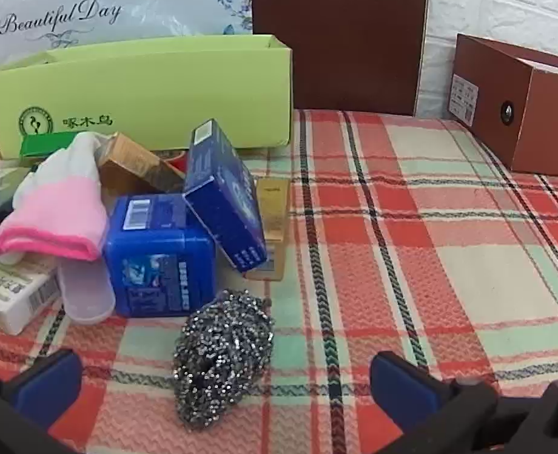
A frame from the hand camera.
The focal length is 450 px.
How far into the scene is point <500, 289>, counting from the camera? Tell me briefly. That's 28.4 cm.
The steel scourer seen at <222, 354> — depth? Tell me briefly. Its depth is about 18.5 cm.
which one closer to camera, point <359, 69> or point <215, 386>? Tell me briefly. That would be point <215, 386>.
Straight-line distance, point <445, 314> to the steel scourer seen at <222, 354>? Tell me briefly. About 15.0 cm, straight-line.
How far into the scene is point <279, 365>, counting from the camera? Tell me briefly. 22.6 cm from the camera.
